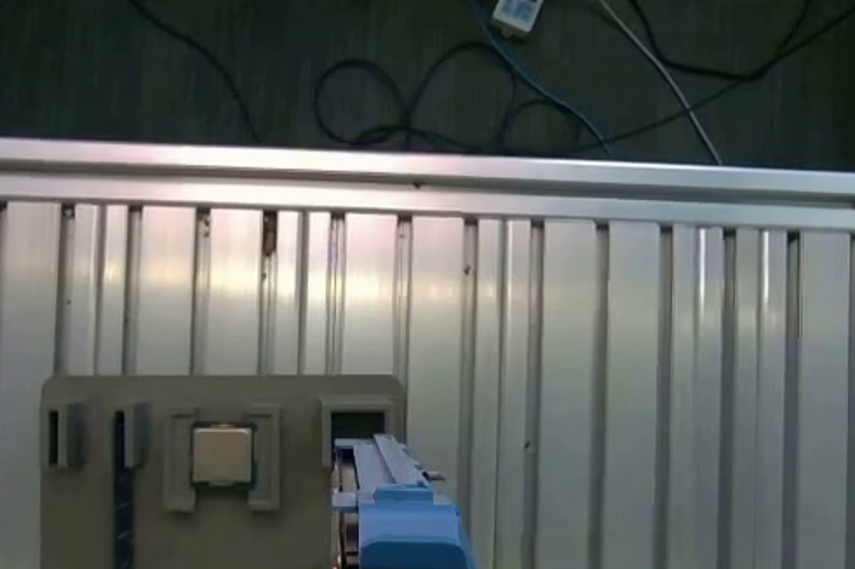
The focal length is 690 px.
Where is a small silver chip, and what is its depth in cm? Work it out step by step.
Location: (220, 446)
Opposite edges: (222, 425), (222, 486)
Span in the image = 486 - 425 = 61 px
True span ≈ 3.4 cm
Distance from the camera = focal length * true span / span in the image = 690 * 3.4 / 61 = 38.5 cm
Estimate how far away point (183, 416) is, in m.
0.390
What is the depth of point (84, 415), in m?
0.392
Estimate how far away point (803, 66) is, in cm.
129.5
